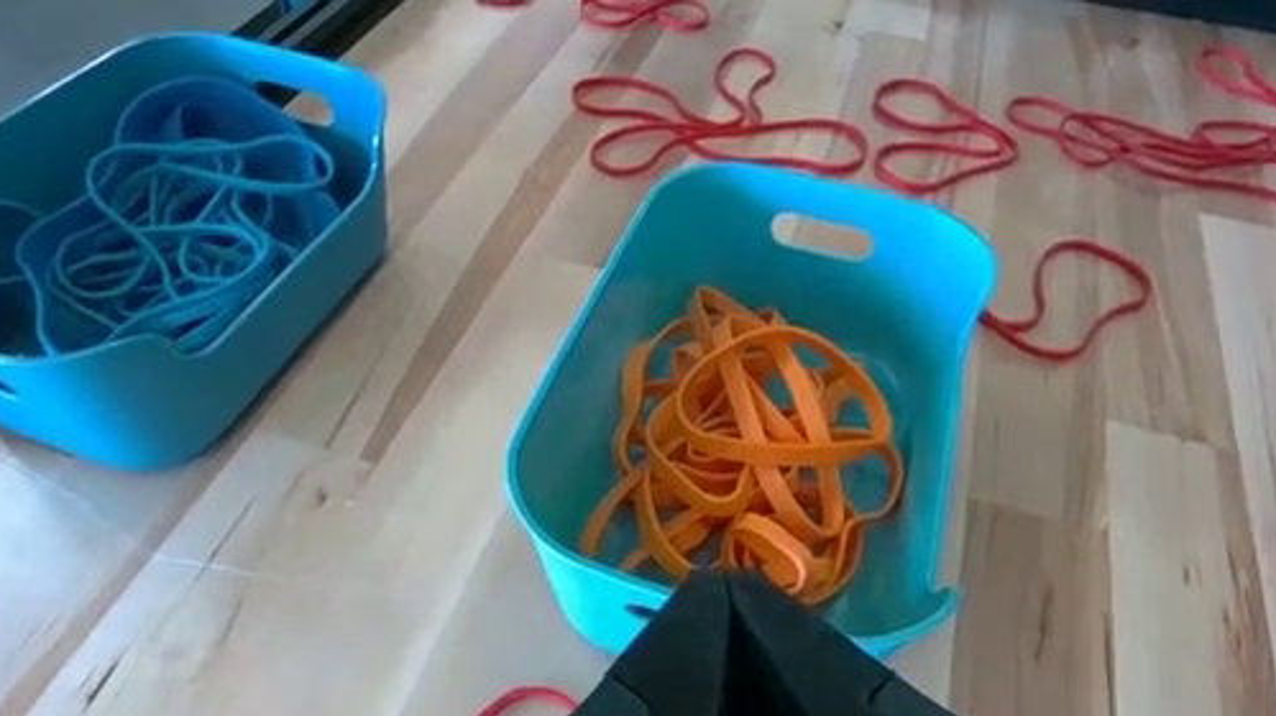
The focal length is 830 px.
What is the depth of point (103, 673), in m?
0.211
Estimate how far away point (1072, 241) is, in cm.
34.1
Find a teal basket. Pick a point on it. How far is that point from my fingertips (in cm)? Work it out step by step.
Where the fingertips would meet: pixel (732, 612), depth ≈ 11.0 cm
Teal basket: pixel (129, 400), depth ≈ 21.7 cm
Forward = object depth - fingertip depth = 21.7 - 11.0 = 10.7 cm
Right of the fingertips ≈ -14.9 cm
Down from the fingertips ≈ -3.7 cm
Straight-line distance = √(forward² + right² + down²) = √(10.7² + (-14.9)² + (-3.7)²) = 18.7 cm
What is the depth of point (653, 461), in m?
0.228
